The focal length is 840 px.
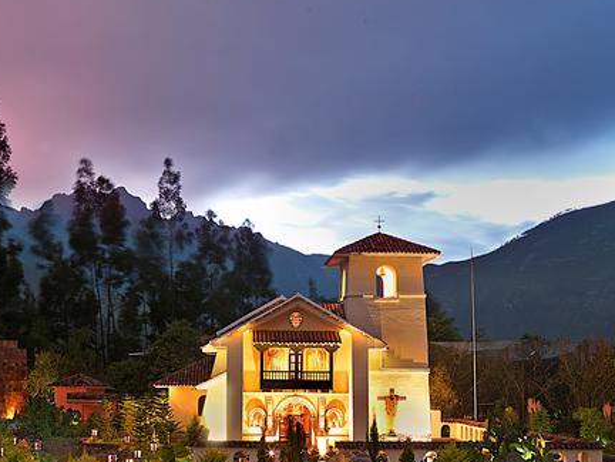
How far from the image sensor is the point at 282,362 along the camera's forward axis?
3407 centimetres

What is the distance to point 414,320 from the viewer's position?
3716cm

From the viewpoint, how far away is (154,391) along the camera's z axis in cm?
4570

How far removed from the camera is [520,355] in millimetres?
59562

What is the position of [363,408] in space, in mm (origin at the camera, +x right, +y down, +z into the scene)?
(2218, 7134, 33584)

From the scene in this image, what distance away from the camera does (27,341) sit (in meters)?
60.7

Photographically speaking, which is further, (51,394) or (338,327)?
(51,394)

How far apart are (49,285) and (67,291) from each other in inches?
61.7

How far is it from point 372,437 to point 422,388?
8326 millimetres

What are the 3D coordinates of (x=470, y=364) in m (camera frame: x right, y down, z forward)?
(10.36, 8.59, 54.26)

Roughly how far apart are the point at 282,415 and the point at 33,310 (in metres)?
38.2

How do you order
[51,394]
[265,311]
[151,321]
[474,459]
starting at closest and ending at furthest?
1. [474,459]
2. [265,311]
3. [51,394]
4. [151,321]

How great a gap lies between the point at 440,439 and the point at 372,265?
8.35m

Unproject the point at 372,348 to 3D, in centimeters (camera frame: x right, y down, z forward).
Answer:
(261, 483, 3438)

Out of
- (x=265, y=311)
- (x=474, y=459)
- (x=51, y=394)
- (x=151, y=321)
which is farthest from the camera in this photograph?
(x=151, y=321)

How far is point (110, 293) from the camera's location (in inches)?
2816

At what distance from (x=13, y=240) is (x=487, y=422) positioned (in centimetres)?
5130

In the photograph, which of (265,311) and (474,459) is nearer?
(474,459)

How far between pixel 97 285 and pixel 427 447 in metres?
48.3

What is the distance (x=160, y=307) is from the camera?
73.4 metres

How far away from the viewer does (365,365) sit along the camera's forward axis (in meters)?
34.1

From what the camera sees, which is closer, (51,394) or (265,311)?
(265,311)

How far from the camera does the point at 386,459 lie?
29.5 meters
